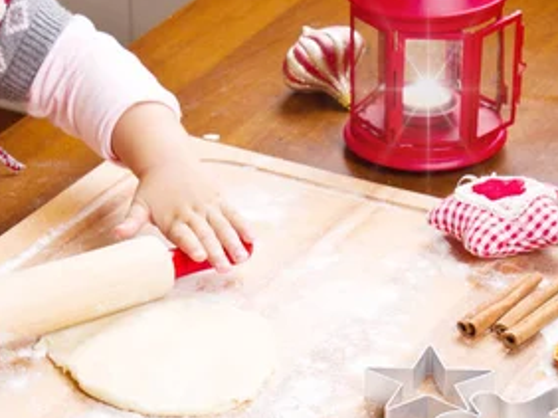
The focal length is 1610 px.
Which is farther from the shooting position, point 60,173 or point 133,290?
point 60,173

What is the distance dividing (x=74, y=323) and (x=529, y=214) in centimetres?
37

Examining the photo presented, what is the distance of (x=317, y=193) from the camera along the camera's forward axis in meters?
1.38

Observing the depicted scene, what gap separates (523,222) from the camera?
4.19 feet

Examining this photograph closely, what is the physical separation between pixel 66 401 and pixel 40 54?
0.45m

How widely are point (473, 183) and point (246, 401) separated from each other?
324mm

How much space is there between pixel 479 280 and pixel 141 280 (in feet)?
0.86

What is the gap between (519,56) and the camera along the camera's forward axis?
1.47 m

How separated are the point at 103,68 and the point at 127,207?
142mm

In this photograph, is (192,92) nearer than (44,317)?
No

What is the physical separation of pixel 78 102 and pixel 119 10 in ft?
5.80

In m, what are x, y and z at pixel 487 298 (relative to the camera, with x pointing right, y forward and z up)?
(0.16, 1.23, -0.07)

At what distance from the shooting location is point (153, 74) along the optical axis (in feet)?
5.30

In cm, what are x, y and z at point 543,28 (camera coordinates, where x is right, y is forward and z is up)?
(27, 168, 19)

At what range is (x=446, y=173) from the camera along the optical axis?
56.9 inches

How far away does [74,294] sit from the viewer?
1.19m

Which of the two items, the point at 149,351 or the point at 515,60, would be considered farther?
the point at 515,60

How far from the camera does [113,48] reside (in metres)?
1.48

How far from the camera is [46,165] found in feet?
4.83

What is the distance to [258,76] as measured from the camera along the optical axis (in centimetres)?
161

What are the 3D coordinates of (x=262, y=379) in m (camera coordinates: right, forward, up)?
(-0.01, 1.13, -0.12)
